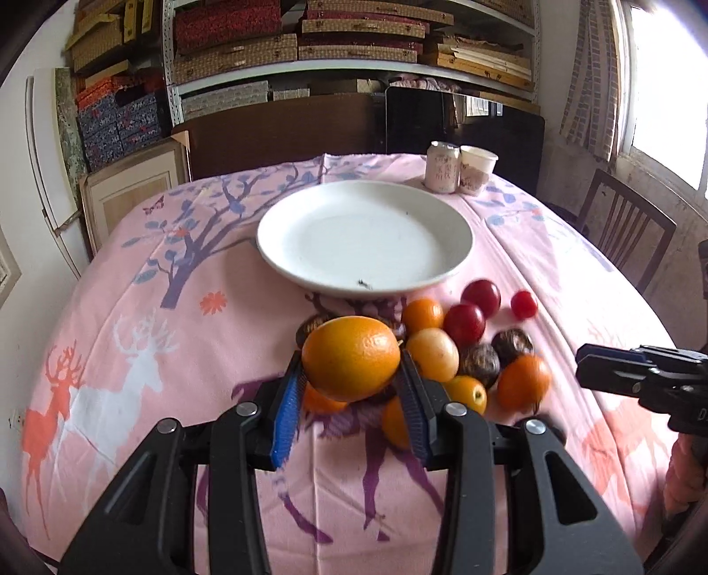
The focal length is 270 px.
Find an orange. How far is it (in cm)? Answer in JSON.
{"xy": [351, 364], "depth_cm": 9.6}
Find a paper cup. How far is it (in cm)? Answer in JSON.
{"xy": [476, 170], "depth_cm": 41.7}
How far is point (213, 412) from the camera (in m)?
0.173
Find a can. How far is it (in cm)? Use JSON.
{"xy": [444, 166], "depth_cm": 42.3}
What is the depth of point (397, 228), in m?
0.349
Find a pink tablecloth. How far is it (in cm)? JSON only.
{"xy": [132, 282], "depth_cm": 27.9}
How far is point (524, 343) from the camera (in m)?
0.195
